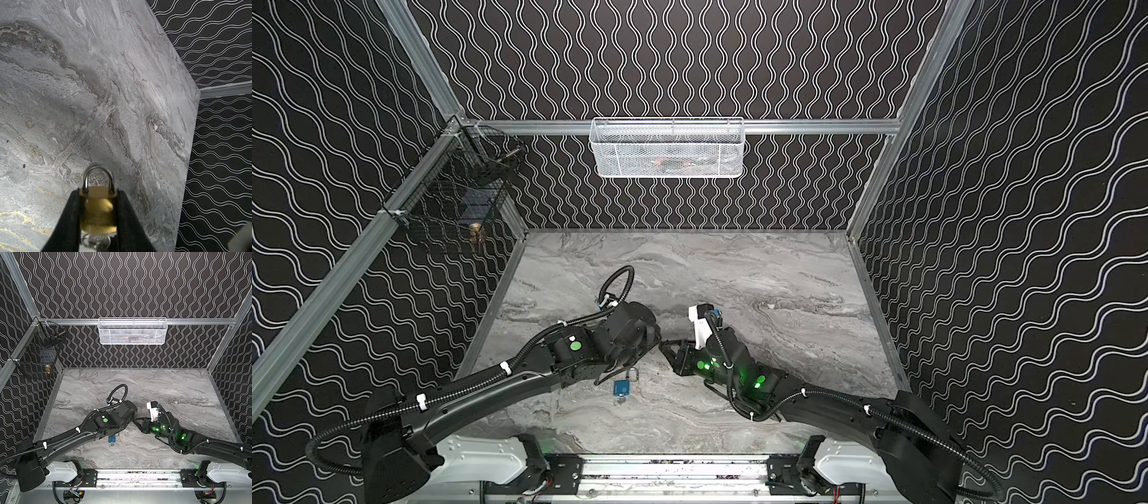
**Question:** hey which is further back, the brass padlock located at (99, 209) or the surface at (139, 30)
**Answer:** The surface at (139, 30).

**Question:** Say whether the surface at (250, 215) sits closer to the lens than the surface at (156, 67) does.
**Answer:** No.

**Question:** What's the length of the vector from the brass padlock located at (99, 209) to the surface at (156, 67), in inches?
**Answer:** 19 inches.

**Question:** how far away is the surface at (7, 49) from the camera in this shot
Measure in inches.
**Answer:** 7 inches.

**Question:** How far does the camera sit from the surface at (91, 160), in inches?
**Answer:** 12 inches.

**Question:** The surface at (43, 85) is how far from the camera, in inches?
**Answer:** 9 inches.

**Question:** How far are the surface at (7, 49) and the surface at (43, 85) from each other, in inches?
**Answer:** 3 inches.

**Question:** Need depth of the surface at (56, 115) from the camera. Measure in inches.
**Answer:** 10 inches.

